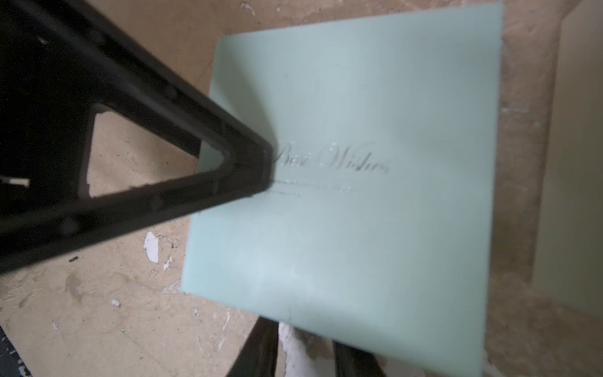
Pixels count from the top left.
Distance from camera to the point at (176, 238): does it exceed 22 centimetres? No.
Distance from camera to the point at (186, 284): does it exceed 4 centimetres? Yes.
Distance from camera to the point at (512, 164): does it exceed 4.1 centimetres? Yes.
Distance from camera to the point at (427, 65): does it exceed 10 centimetres? No.
Distance from camera to the point at (260, 333): does it exceed 13 centimetres? No.
Distance from camera to the point at (138, 277): does it exceed 5.9 centimetres? Yes.
What is the distance between the camera and the point at (186, 286), in centimetres? Digits only. 8.0
Straight-line distance, the point at (427, 65) to the point at (138, 277), in centimetres? Digits only. 17.6
